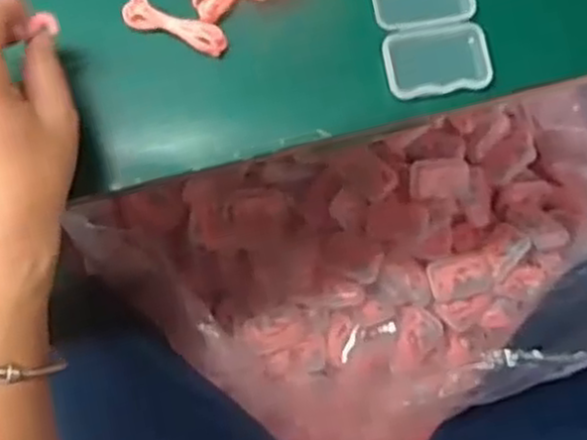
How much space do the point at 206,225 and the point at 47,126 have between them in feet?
1.337

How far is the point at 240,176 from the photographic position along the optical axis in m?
0.750

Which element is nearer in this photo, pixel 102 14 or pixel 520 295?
pixel 102 14

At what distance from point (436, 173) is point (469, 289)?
11.2 centimetres

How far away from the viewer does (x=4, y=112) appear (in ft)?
1.026

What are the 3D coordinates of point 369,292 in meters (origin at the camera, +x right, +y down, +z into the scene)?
(0.069, 0.066, 0.698)

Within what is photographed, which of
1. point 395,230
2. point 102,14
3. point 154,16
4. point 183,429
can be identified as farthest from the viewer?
point 395,230

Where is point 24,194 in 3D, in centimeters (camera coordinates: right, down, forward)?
(-11.9, -1.1, 32.1)

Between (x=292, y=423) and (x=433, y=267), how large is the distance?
0.197m

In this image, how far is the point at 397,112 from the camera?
404mm

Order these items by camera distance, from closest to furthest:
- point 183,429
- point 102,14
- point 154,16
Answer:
point 154,16
point 102,14
point 183,429

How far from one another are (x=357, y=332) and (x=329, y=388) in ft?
0.193

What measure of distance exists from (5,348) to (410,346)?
461mm

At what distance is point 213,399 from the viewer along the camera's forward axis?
608mm

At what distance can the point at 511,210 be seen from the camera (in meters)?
0.742

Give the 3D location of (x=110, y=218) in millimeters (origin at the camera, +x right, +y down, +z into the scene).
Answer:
(-196, -2, 786)

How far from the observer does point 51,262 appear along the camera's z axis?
1.092ft

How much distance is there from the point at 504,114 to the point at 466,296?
18.9 cm

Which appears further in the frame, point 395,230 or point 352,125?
point 395,230

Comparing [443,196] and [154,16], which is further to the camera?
[443,196]

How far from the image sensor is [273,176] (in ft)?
2.438

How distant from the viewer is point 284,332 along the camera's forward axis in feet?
2.369

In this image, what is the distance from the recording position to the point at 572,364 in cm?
56.3
